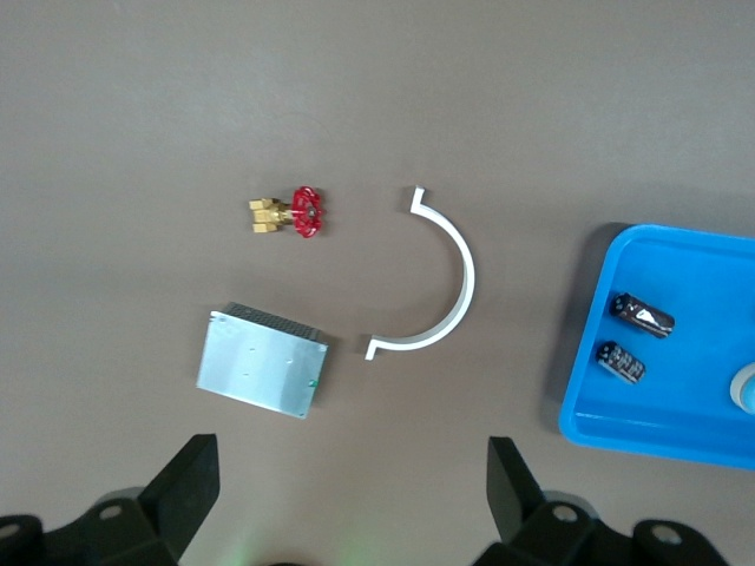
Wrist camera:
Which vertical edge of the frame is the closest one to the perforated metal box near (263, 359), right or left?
Left.
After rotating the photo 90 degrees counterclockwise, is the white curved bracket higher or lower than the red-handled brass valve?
Higher.
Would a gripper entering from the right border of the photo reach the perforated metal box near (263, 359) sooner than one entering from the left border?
No.
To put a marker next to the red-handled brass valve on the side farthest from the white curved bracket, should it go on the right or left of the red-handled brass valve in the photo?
Left.
